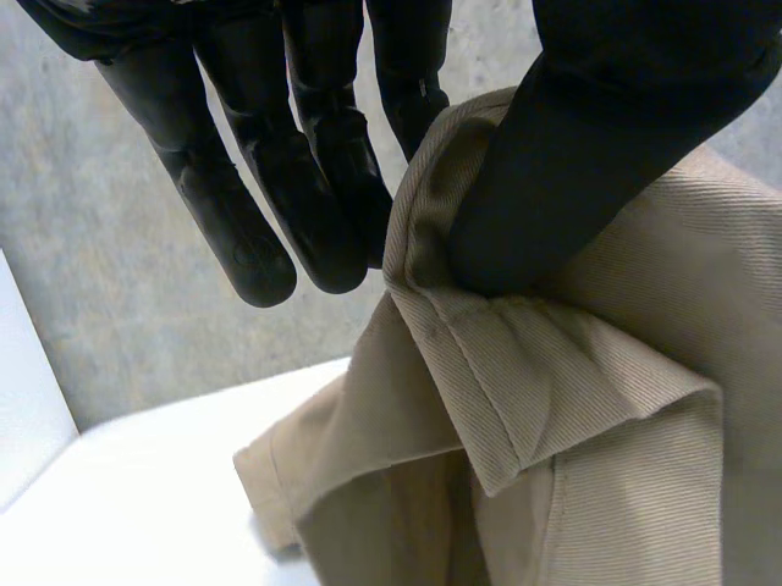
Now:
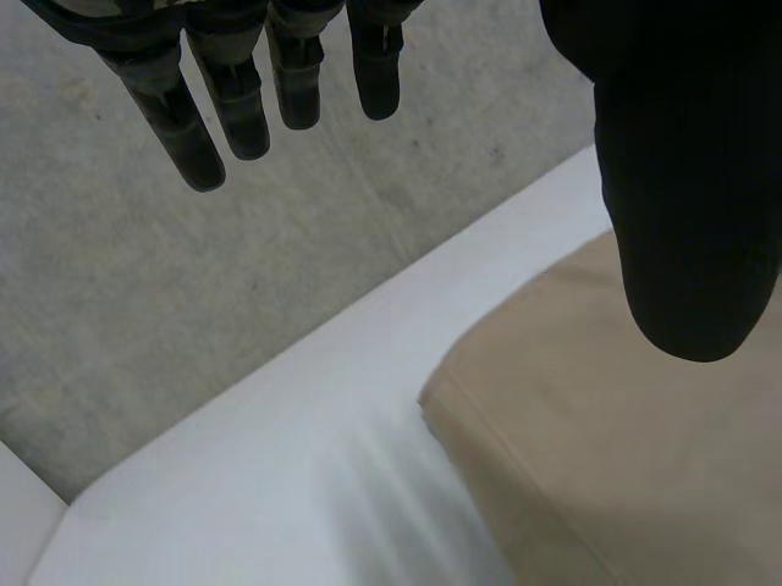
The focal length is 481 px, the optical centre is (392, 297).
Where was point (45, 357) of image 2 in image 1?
[108, 300]
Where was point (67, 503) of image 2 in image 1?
[79, 431]
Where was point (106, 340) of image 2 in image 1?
[163, 303]
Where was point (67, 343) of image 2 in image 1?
[130, 295]
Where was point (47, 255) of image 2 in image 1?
[141, 215]
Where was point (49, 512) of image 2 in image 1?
[63, 435]
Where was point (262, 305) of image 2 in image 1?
[305, 319]
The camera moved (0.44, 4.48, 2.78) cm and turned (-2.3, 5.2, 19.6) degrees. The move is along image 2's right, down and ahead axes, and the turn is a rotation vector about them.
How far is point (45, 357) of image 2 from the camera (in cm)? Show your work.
In image 1: (108, 300)
Lens distortion: small
With the camera's turn undone = (108, 300) rotated by (2.3, -5.2, -19.6) degrees = (63, 389)
Shift in y = 389 - 357 = 32 px
Pixels from centre = 389 - 297 = 92 px
Depth = (focal length * move down - pixels from centre * move ahead) / shift = (481 * 4.48 - 92 * 2.78) / 32 = (2154.88 - 255.76) / 32 = 1899.12 / 32 = 59.3 cm
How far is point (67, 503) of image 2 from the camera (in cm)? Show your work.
In image 1: (79, 431)
Lens distortion: small
With the camera's turn undone = (79, 431) rotated by (2.3, -5.2, -19.6) degrees = (84, 527)
Shift in y = 527 - 503 = 24 px
Pixels from centre = 527 - 297 = 230 px
Depth = (focal length * move down - pixels from centre * move ahead) / shift = (481 * 4.48 - 230 * 2.78) / 24 = (2154.88 - 639.4) / 24 = 1515.48 / 24 = 63.1 cm
